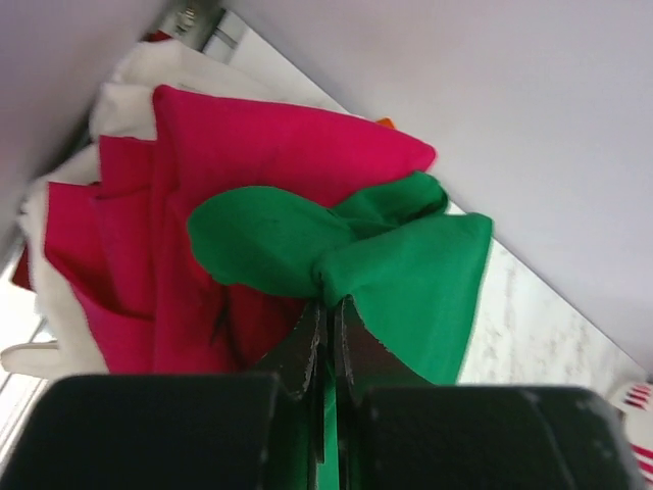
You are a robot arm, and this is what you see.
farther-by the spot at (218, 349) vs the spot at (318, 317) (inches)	2.1
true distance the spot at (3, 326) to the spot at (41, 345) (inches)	2.3
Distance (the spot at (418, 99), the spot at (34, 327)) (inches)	13.8
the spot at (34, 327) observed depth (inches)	10.7
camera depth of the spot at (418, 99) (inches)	14.2
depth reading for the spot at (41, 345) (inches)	9.0
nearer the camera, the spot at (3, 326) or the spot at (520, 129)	spot at (3, 326)
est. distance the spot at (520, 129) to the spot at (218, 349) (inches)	12.1
